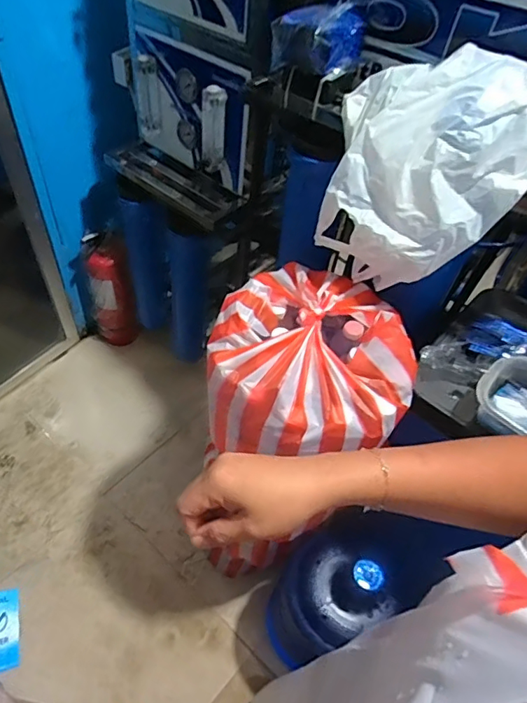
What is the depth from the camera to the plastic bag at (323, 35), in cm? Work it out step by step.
Edges: (271, 40), (363, 40)
Physical size across the line of sight ~ 14.1 cm
Apparent size = 363 - 271 = 92 px
Focal length ~ 490 px
Distance = focal length * physical size / apparent size = 490 * 14.1 / 92 = 75.1 cm
